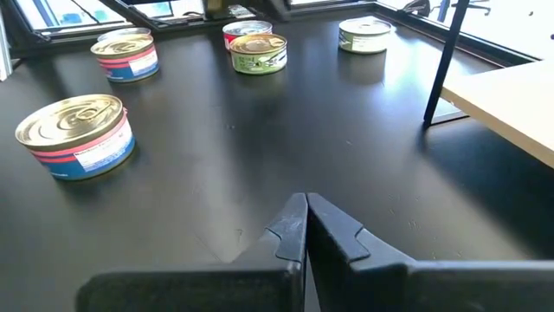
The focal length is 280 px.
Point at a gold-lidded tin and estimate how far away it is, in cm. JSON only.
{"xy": [258, 50], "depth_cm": 40.6}
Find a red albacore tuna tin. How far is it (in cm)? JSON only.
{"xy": [237, 29], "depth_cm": 48.2}
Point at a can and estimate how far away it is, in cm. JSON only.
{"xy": [75, 134], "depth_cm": 23.9}
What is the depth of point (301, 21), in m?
0.645
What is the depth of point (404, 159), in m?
0.261
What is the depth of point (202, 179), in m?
0.252
